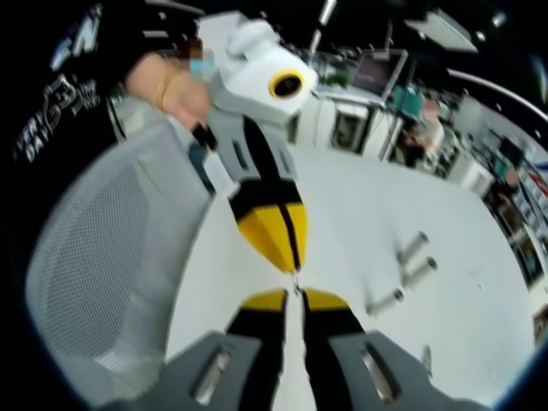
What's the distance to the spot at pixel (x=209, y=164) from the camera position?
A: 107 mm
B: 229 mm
A
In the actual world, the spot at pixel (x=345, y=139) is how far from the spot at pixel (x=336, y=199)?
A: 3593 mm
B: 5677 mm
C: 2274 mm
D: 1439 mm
C
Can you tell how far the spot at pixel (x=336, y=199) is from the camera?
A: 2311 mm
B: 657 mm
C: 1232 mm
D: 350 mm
D
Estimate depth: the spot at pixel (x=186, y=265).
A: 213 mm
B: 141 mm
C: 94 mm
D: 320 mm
A
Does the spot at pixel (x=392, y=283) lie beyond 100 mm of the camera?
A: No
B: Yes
B
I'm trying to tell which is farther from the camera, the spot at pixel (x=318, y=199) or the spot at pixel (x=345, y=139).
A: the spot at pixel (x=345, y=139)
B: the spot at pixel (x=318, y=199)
A
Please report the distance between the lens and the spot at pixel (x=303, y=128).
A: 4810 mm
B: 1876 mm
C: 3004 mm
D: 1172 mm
B
